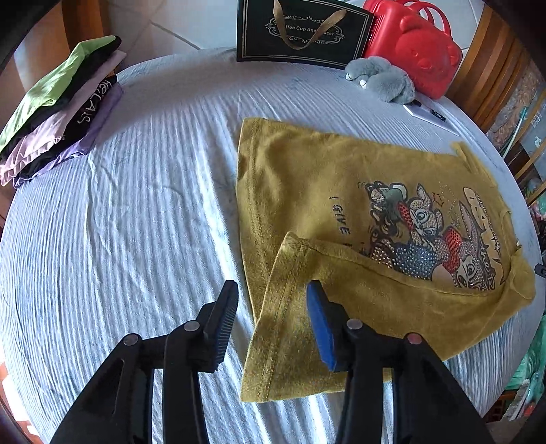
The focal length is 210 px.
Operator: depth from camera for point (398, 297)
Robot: around 13.9 centimetres
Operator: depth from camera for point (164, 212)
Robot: around 16.9 centimetres
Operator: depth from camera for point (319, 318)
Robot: around 8.8 centimetres
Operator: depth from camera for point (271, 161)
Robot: around 19.2 centimetres
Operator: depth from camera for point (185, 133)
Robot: around 21.6 centimetres
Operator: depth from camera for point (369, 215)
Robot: around 17.4 centimetres
